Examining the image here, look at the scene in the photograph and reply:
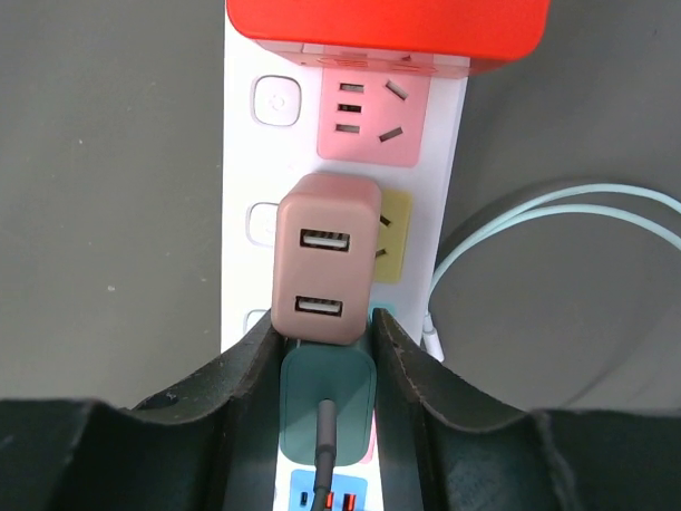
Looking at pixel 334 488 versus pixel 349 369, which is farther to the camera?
pixel 334 488

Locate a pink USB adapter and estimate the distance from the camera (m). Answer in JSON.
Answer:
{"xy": [324, 260], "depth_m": 0.113}

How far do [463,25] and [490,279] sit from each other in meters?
0.128

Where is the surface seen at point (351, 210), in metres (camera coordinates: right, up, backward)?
(0.003, 0.011, -0.110)

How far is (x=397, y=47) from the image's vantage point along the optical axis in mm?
84

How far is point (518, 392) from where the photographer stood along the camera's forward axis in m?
0.207

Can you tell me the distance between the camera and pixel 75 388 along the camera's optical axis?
0.742 ft

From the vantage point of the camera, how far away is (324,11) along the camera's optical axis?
8.2cm

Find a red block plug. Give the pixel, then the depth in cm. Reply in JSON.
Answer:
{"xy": [386, 20], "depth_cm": 8.2}

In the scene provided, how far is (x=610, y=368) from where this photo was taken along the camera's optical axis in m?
0.199

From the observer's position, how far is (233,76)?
14.5cm

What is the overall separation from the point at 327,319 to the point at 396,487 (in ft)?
0.142

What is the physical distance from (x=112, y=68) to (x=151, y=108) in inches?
0.82

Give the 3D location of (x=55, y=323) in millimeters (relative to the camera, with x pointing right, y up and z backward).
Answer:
(-141, -33, -214)

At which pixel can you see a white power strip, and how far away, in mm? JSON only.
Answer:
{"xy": [239, 154], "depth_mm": 153}

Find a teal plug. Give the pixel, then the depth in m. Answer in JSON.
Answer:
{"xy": [328, 405], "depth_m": 0.121}

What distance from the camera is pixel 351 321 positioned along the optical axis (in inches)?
4.59

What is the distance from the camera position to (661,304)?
7.38 inches

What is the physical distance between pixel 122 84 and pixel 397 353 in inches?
6.03

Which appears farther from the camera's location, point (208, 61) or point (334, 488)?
point (334, 488)
